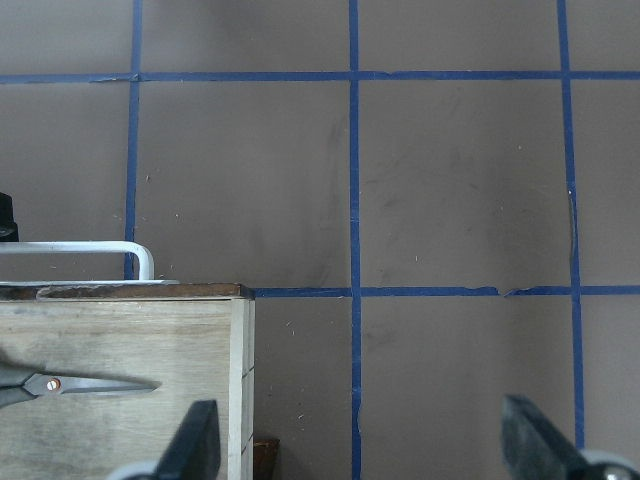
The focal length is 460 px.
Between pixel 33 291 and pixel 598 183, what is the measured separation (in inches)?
21.34

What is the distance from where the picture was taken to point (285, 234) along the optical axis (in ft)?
1.63

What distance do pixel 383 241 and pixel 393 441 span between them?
20.9 centimetres

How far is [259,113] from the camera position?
1.649ft

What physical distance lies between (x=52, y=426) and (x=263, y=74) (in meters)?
0.39

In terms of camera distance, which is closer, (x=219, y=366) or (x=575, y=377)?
(x=219, y=366)

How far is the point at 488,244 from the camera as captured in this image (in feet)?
1.63

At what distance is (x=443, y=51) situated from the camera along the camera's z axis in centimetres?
50.9

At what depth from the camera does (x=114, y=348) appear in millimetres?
369

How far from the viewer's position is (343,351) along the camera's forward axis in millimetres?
489

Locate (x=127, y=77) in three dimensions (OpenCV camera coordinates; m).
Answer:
(-0.210, -0.178, 0.503)

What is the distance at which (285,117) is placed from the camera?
503mm

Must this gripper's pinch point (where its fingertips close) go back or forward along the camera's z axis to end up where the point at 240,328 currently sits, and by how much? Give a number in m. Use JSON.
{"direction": "forward", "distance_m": 0.166}

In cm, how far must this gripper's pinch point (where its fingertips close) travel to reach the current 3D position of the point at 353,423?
35.1

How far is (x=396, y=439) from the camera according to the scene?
1.589 ft

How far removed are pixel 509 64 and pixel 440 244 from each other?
0.21 m

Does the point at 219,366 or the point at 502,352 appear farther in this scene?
the point at 502,352

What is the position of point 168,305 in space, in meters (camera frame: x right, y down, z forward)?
(-0.120, 0.050, 0.365)

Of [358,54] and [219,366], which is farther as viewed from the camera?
[358,54]

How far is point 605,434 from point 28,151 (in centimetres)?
68.5

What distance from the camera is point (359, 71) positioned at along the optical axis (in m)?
0.51

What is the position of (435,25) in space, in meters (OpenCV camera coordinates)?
(0.126, -0.238, 0.510)

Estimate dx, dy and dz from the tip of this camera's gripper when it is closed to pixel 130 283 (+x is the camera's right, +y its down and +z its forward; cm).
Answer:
(-14.5, -2.9, 16.2)

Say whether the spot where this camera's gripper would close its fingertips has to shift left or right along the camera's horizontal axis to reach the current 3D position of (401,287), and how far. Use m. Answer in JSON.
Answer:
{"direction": "right", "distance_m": 0.073}

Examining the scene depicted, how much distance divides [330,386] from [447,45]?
39.0 cm
